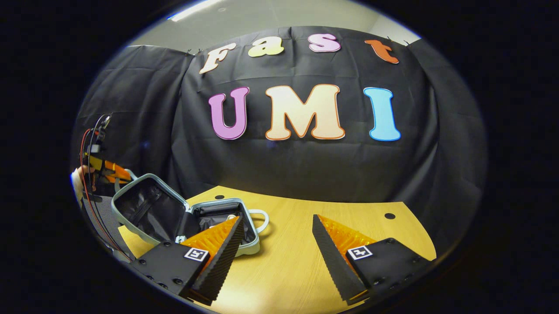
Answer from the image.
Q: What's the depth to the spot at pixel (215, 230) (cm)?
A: 10.7 cm.
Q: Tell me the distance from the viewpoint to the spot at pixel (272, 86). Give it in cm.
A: 65.0 cm.
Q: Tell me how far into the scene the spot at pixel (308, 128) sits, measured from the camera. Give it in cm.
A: 61.0 cm.
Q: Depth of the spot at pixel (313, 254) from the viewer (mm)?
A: 315 mm.
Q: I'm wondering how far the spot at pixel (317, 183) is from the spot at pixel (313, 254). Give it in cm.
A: 38.8 cm.
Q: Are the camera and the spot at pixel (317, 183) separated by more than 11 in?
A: Yes.
